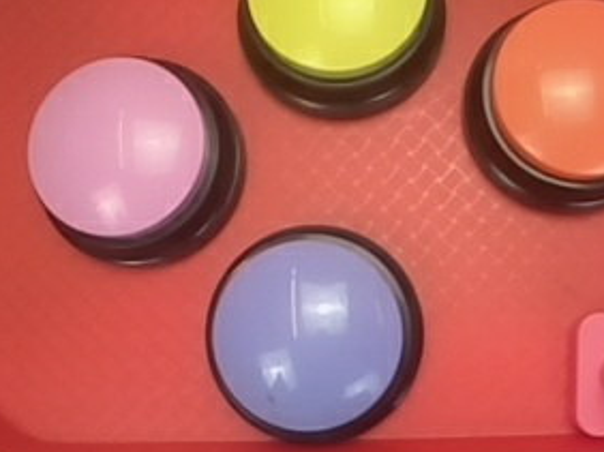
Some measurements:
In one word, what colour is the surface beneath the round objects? Red
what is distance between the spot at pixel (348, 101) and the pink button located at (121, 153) 9.2 cm
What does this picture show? Four round, domed buttons in pink, yellow-green, orange and blue with black bases sit on a red surface, with part of a pink object at the right edge.
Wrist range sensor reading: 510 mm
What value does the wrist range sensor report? 510 mm
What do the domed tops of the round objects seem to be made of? Shiny plastic
